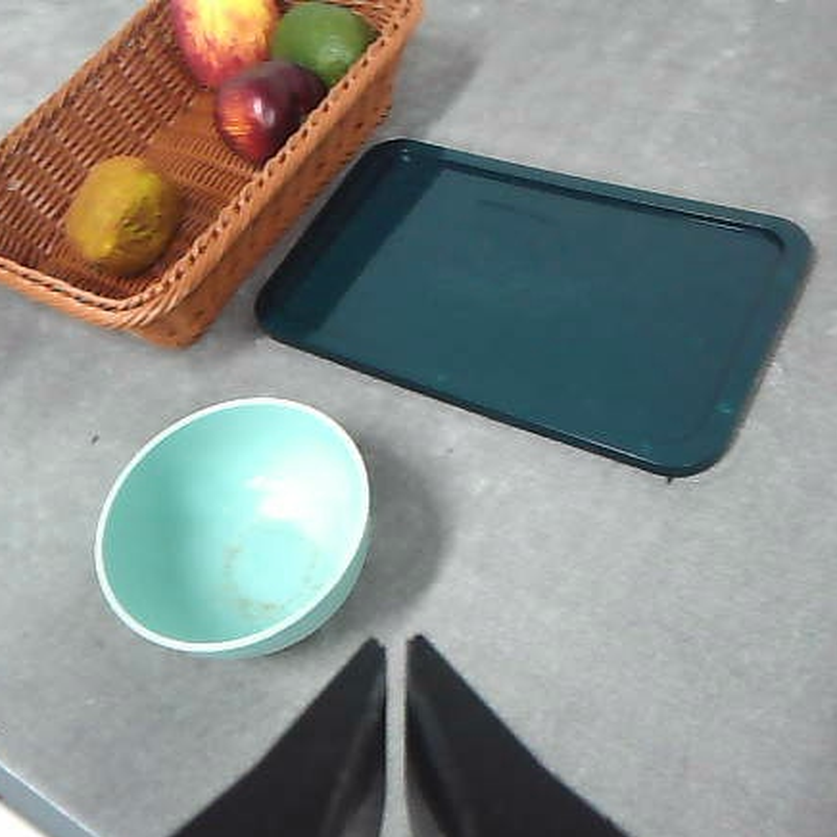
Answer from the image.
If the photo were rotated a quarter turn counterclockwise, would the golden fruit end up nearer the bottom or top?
bottom
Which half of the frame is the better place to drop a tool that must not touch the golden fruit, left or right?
right
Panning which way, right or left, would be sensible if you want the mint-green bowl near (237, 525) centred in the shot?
left
